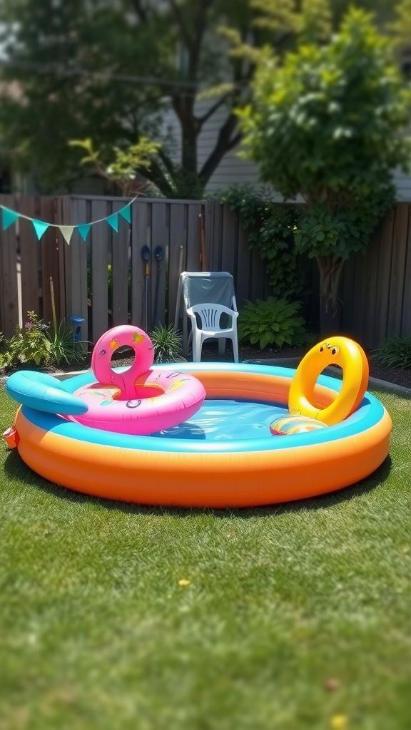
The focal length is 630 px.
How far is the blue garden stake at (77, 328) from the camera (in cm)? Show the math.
Endpoints: (80, 317), (75, 341)
Actual size ~ 25.5 cm
Size in pixels = sqrt((80 - 75)**2 + (341 - 317)**2) = 25 px
Distance = focal length * actual size / size in pixels = 630 * 25.5 / 25 = 642.6 cm
